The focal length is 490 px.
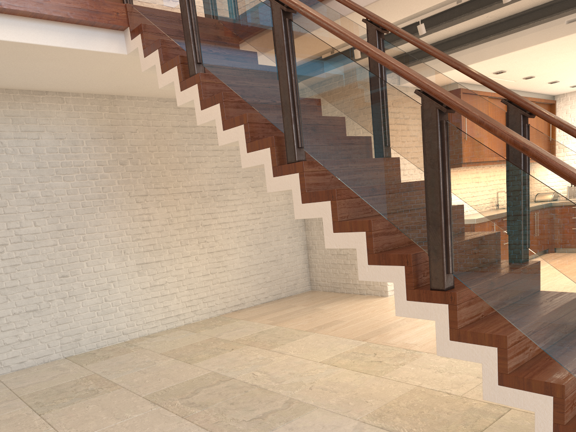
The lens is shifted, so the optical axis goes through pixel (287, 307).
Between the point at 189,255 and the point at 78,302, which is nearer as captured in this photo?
the point at 78,302

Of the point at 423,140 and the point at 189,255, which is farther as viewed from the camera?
the point at 189,255

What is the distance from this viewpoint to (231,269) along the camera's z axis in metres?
6.96

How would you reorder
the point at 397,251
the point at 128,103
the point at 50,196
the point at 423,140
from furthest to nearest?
the point at 128,103 → the point at 50,196 → the point at 397,251 → the point at 423,140

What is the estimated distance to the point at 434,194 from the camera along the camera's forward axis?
94.9 inches

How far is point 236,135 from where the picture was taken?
135 inches

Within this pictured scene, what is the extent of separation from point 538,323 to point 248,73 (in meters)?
2.40

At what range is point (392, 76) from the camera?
3.48 meters

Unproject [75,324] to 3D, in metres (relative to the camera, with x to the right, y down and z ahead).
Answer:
(-2.43, 0.20, 5.60)

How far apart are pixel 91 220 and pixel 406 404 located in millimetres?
4147

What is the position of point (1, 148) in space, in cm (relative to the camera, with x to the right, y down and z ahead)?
(-290, -161, 497)

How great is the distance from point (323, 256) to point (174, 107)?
9.87ft

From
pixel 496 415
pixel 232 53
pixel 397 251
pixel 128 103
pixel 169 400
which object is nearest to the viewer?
pixel 397 251

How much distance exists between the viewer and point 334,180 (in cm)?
321

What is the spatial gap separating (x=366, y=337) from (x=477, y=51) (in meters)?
3.70

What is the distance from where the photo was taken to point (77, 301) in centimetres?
560

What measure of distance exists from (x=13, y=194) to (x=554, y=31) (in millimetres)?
5912

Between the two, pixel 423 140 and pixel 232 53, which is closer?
pixel 423 140

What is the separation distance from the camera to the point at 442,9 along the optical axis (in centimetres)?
407

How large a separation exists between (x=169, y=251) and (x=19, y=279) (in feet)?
5.81

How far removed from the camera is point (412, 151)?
8.17 feet

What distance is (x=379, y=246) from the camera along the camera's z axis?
9.15 ft

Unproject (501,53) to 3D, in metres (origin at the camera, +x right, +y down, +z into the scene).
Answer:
(2.44, -2.90, 5.61)
